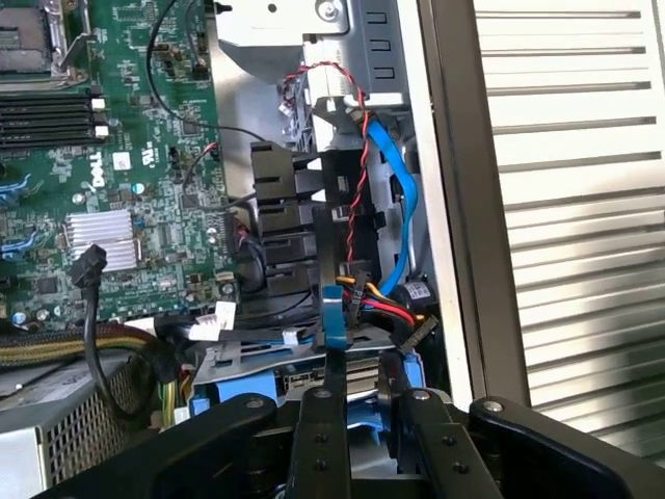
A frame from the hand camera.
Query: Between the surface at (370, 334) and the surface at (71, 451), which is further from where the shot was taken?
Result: The surface at (370, 334) is the farther one.
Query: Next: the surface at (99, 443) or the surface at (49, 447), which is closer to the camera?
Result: That would be the surface at (49, 447).
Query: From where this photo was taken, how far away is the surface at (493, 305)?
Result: Depth: 8.2 in.
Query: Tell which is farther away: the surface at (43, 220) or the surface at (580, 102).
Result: The surface at (580, 102), I'd say.
